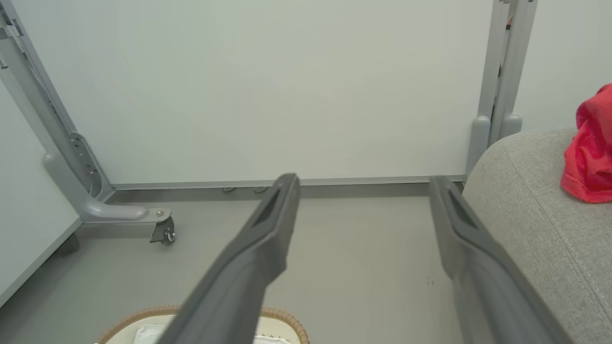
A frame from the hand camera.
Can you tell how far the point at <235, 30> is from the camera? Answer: Roughly 66.3 centimetres from the viewpoint.
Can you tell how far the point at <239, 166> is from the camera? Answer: Roughly 85.1 centimetres from the viewpoint.
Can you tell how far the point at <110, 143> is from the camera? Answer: Roughly 87.3 centimetres from the viewpoint.
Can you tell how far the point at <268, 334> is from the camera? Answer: Roughly 48.6 centimetres from the viewpoint.
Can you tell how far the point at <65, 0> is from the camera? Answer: Roughly 68.4 centimetres from the viewpoint.
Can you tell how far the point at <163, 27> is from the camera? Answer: Roughly 68.2 centimetres from the viewpoint.
